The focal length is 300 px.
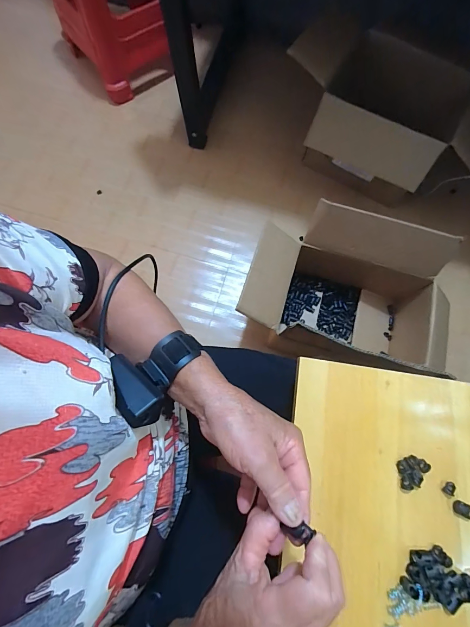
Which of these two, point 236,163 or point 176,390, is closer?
point 176,390

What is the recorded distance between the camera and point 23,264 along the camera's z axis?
21.3cm

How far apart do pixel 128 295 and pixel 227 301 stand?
61.2 cm

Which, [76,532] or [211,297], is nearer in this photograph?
[76,532]

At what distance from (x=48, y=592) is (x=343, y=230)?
73.9 cm

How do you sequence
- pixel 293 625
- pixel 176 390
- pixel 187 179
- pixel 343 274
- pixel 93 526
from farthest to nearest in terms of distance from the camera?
pixel 187 179, pixel 343 274, pixel 176 390, pixel 93 526, pixel 293 625

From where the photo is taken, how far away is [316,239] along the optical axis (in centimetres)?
75.7

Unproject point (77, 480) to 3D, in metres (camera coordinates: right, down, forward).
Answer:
(-0.102, 0.108, 0.202)

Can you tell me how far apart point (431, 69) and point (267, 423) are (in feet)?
3.82

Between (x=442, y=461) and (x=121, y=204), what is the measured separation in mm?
1027

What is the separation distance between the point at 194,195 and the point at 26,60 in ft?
3.00

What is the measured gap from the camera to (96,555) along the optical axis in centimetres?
22.1

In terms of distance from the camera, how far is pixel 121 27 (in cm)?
94.4

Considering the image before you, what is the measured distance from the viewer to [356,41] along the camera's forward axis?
0.85m

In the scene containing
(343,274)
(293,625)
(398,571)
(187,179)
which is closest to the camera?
(293,625)

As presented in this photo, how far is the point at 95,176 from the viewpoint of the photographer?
3.340 feet

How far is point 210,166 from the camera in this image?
1048 millimetres

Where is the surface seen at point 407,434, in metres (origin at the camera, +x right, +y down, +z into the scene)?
(0.209, 0.145, 0.366)

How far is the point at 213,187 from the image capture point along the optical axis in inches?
41.69

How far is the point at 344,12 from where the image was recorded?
0.79 metres

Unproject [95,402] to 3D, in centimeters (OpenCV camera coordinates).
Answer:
(-9.9, 6.3, 22.0)

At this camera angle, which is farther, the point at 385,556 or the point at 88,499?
the point at 385,556

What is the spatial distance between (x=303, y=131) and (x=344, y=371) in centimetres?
92.3
